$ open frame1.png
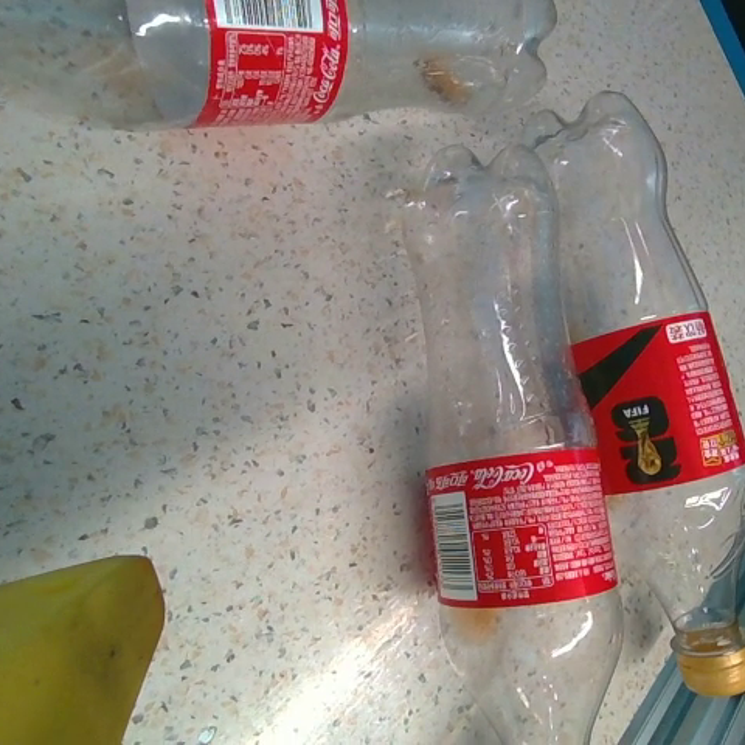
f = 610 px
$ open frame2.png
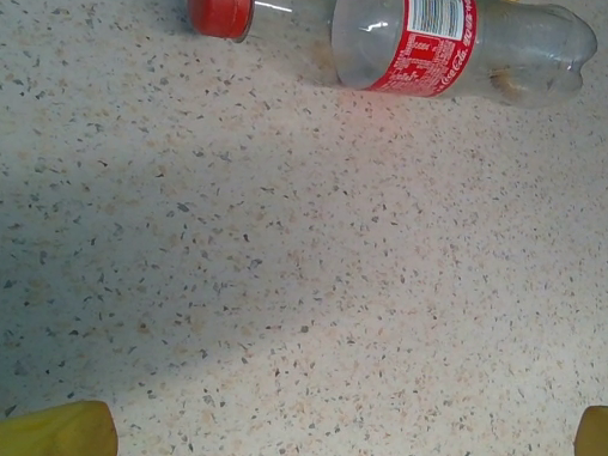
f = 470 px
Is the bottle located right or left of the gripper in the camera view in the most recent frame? right
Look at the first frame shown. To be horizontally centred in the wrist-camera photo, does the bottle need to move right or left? left
